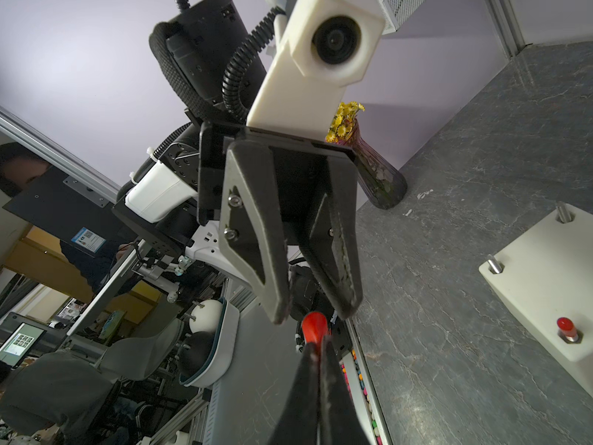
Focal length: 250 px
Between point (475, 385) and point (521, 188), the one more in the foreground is point (475, 385).
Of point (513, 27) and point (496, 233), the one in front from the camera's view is point (496, 233).
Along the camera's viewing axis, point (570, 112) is 0.40m out.
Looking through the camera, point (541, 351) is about 0.27m away.
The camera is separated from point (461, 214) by 0.45m.
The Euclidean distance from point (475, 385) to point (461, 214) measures 0.27m.
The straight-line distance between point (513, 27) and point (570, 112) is 0.35m.
